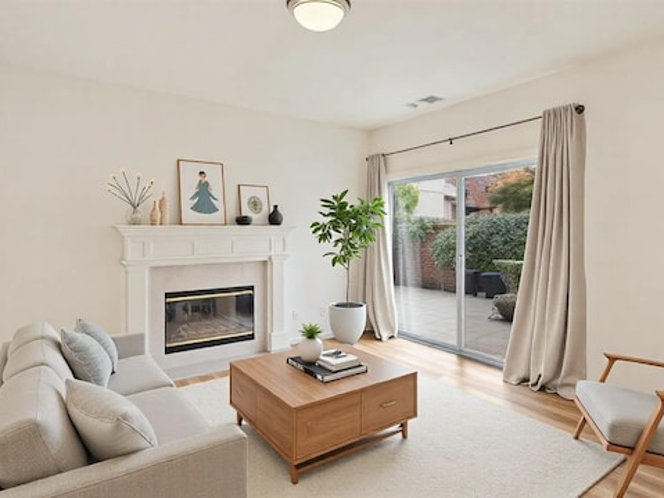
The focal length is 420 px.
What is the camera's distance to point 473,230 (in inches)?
176

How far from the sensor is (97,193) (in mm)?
3975

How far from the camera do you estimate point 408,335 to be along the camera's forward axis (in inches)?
214

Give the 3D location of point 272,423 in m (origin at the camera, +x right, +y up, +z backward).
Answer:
(-0.34, -1.02, -2.48)

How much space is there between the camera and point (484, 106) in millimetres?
4170

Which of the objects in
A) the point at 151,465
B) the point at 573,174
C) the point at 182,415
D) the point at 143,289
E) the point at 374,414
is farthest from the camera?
the point at 143,289

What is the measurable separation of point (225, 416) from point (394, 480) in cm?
142

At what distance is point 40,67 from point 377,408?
3.83 metres

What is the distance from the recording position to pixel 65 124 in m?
3.82

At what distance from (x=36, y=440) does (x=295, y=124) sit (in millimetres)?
4346

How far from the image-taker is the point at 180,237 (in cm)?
426

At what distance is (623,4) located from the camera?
2.48m

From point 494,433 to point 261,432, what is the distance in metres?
1.56

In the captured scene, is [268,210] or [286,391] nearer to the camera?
[286,391]

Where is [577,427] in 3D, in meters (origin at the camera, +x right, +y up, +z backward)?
(1.65, -1.20, -2.73)

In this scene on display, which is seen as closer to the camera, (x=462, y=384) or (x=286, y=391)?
(x=286, y=391)

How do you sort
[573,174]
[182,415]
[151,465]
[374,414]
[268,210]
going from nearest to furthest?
[151,465] < [182,415] < [374,414] < [573,174] < [268,210]

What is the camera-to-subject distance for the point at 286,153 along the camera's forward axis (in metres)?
5.06

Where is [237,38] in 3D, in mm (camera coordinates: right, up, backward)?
(-662, 1493, -3012)

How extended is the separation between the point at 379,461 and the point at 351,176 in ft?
12.5

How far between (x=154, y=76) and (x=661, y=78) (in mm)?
4051

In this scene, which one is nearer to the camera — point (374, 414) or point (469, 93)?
point (374, 414)

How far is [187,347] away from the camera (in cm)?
444
